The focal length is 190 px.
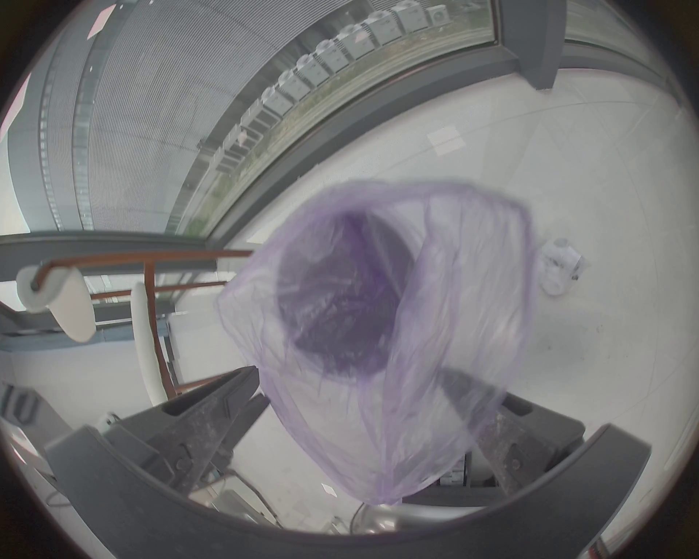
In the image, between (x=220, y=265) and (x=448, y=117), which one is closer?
(x=448, y=117)

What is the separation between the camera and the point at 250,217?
2.192 feet

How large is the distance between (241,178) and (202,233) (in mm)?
426

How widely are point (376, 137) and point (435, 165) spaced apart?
0.178 m

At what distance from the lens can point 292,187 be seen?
570mm

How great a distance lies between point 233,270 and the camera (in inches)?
31.19

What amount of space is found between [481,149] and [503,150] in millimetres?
48

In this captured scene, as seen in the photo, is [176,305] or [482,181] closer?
[482,181]

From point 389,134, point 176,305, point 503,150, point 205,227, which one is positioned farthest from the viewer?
point 176,305

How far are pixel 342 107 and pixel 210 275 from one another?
103.2 centimetres

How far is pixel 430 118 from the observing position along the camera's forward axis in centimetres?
34.4

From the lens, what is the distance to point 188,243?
0.751 metres

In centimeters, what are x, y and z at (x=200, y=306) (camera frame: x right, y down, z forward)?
(-99.6, 17.8, 106.4)

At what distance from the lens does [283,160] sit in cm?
51.9

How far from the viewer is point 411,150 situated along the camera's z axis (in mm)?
377

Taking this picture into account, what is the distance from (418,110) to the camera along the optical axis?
355 millimetres

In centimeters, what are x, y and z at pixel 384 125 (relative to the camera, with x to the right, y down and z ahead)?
(9.2, -40.1, 40.3)

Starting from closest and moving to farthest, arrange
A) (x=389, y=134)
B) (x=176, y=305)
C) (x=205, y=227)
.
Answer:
1. (x=389, y=134)
2. (x=205, y=227)
3. (x=176, y=305)

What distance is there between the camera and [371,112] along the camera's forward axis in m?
0.367

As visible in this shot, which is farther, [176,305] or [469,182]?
[176,305]

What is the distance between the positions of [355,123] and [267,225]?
1.444ft

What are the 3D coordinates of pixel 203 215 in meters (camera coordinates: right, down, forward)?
(-0.623, -0.272, 0.662)

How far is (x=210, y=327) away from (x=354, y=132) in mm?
1253
